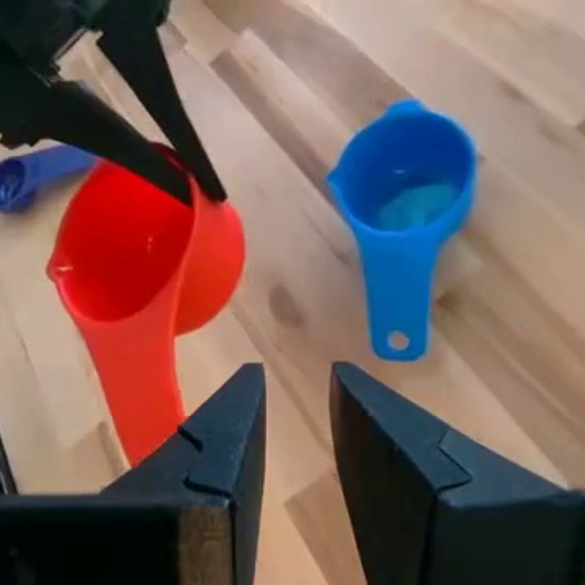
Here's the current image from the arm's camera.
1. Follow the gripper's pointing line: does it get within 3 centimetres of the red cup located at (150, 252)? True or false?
false
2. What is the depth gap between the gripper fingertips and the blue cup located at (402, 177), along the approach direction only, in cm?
24.4 centimetres
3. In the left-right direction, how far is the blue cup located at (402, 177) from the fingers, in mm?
right by 84 millimetres
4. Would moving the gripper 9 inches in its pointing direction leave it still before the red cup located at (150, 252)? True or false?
false
